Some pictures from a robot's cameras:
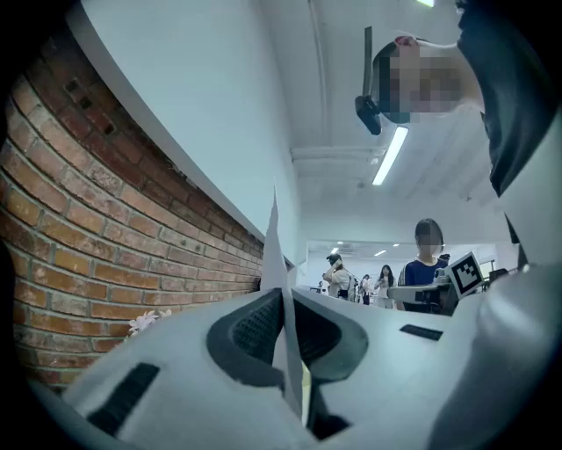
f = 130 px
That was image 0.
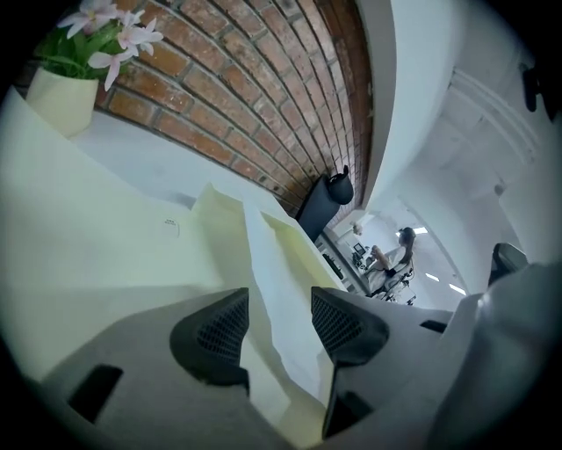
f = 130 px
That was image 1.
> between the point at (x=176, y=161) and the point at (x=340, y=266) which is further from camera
the point at (x=340, y=266)
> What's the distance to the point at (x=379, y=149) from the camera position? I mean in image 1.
roughly 0.680 m
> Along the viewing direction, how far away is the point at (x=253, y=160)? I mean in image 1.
roughly 0.442 m
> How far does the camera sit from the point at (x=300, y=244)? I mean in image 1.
roughly 0.261 m
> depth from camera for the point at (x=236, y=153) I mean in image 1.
roughly 0.387 m
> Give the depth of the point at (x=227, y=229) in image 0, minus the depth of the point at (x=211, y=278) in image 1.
0.663 m
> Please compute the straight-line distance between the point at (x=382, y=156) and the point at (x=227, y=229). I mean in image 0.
roughly 2.251 m
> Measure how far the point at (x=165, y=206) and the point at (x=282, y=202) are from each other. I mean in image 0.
roughly 1.232 m
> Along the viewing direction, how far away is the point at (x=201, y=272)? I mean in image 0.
roughly 0.580 m
